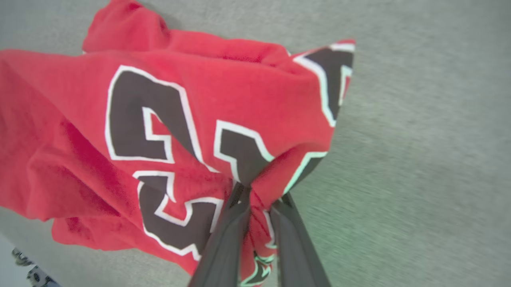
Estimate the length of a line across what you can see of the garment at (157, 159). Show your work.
True span ≈ 14.5 cm
Edges: (141, 250), (181, 31)
Span in pixels = √((181 − 141)² + (250 − 31)²) = 223 px
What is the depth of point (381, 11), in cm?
12.2
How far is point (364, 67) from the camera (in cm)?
12.2
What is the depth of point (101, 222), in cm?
13.3
